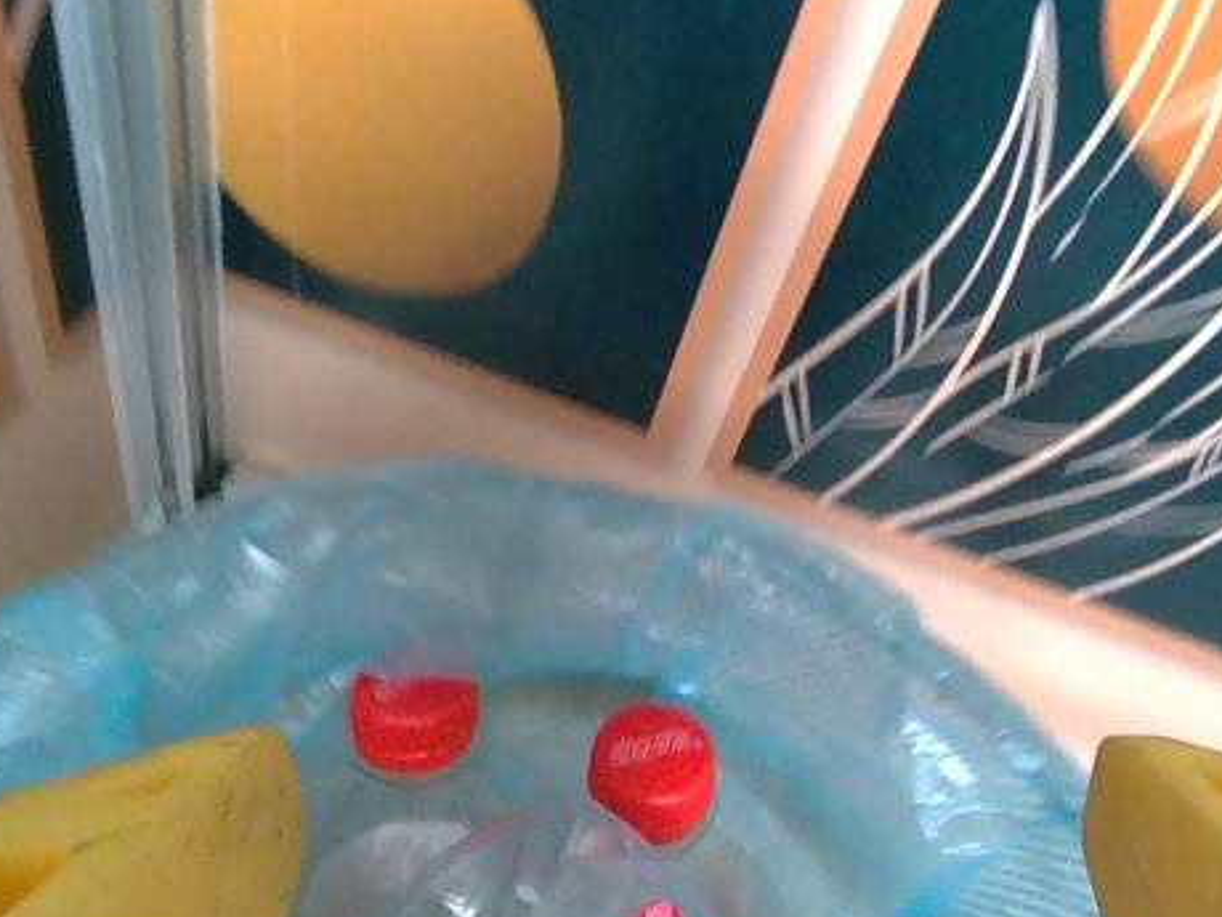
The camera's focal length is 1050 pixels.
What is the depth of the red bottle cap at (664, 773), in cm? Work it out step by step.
Physical size ≈ 3.1 cm
Endpoints: (603, 725), (710, 808)
Size in the image = √((710 − 603)² + (808 − 725)²) = 135 px
Depth = focal length × physical size ÷ size in the image = 1050 × 3.1 ÷ 135 = 24.1 cm
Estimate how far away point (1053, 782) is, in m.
0.215
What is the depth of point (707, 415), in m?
0.483
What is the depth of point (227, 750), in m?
0.085
